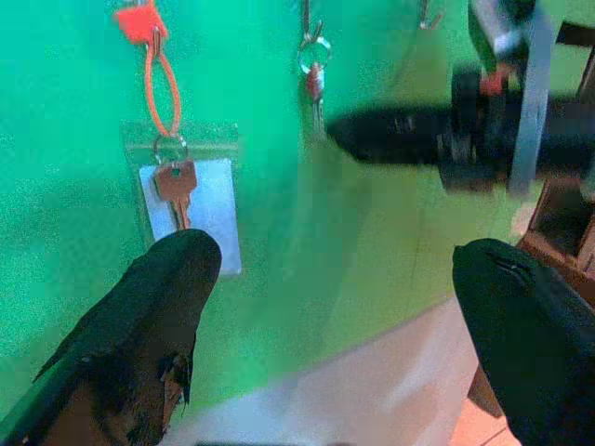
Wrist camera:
The copper key at <175, 182>: less than 110 mm from camera? Answer yes or no.
no
What's the depth to pixel <143, 402>?
Somewhere near 63 mm.
Tell me the distance from the camera to pixel <27, 32>.
Estimated at 147 mm.
